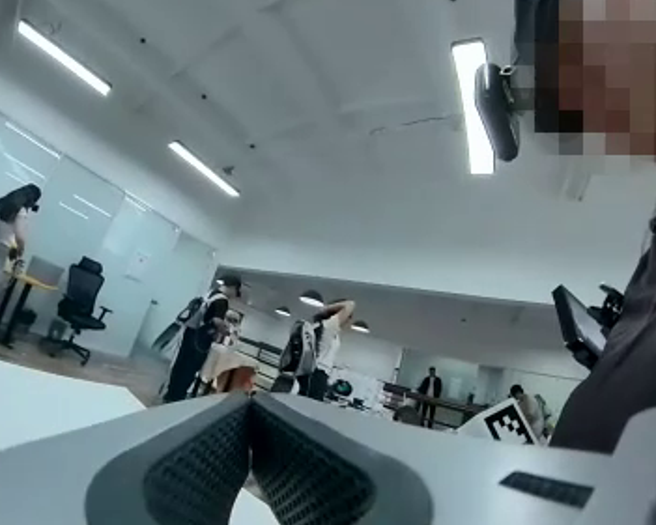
Give the depth of point 30,73 relative to the camera. I need it in metres.
~2.01 m.
Depth estimate for point 118,247, please. I need it in metres.
~3.48 m.
From where the camera stands, is point 471,296 or point 36,279 closer?
Point 36,279.
Do you think point 152,144 or point 86,86 is closer to the camera?
Point 86,86.
please estimate depth for point 470,94
I need it in metres.
~1.74 m.
Give the 3D distance separating point 470,94 and point 471,296. I need it in metres.
~2.28 m.
What is the true 3D distance from point 36,279 to point 30,73? I need it in metres.
~3.03 m.
